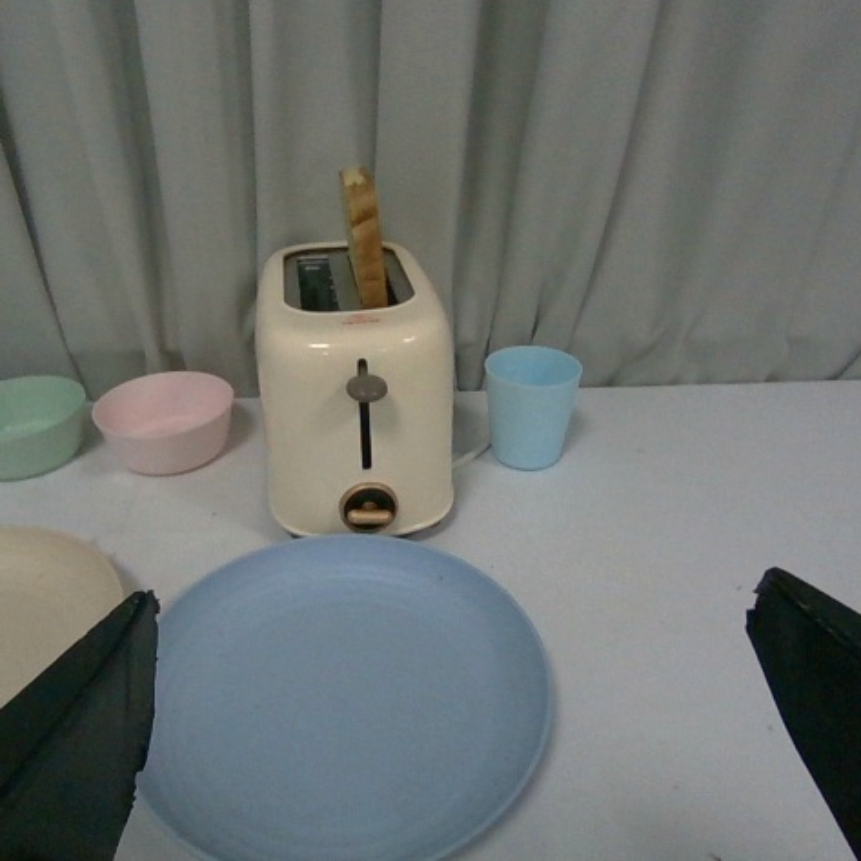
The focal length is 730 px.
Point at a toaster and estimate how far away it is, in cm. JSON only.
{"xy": [354, 377], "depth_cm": 44.3}
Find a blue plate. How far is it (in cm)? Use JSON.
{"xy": [354, 698], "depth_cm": 39.9}
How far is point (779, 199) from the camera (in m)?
0.61
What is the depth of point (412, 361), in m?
0.45
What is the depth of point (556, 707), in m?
0.40
